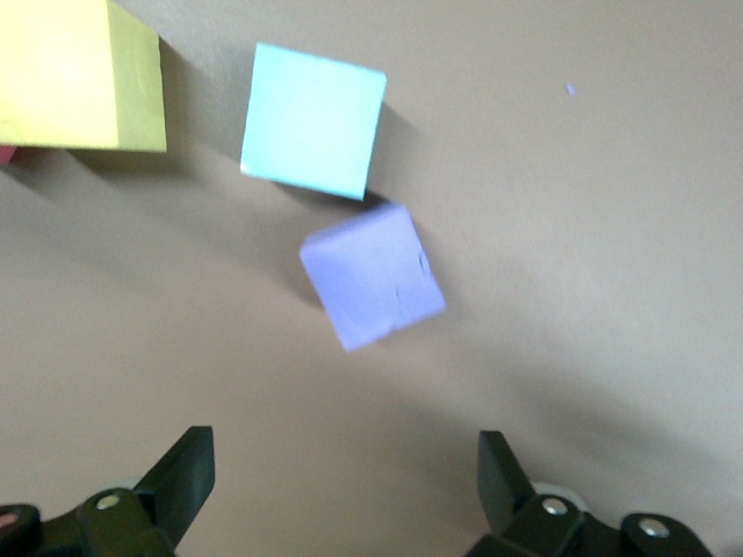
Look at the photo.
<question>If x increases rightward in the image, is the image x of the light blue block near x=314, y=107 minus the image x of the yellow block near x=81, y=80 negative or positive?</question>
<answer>positive</answer>
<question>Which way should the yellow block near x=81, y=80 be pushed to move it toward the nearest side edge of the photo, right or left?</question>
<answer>left</answer>
